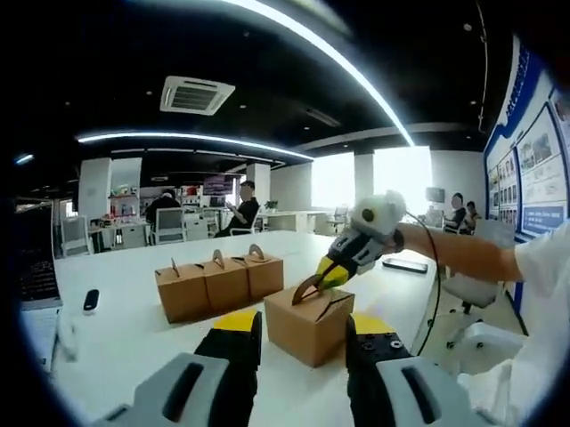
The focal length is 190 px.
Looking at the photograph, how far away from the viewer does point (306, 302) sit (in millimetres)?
240

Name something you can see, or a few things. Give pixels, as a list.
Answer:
- white table [125,311]

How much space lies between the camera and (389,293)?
41.3cm

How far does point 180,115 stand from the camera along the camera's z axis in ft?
7.907

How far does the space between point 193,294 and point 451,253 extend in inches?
19.73

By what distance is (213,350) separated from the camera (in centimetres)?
6.2

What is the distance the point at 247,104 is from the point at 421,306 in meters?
3.463

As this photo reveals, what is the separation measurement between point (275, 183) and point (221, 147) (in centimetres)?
220.9

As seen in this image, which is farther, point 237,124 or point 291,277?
point 237,124

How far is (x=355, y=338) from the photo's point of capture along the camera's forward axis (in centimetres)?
7.9

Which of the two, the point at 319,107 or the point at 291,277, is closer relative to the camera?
the point at 291,277

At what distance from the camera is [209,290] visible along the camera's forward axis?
1.056ft

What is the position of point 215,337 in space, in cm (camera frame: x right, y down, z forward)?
(-3.9, 5.1, 7.2)

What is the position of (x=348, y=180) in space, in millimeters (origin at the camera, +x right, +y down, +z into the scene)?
(1337, -1335, 4848)

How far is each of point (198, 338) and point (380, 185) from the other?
15.871ft

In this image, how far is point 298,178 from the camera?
5533 millimetres

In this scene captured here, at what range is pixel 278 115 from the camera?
10.317ft

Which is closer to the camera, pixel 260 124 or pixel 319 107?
pixel 319 107
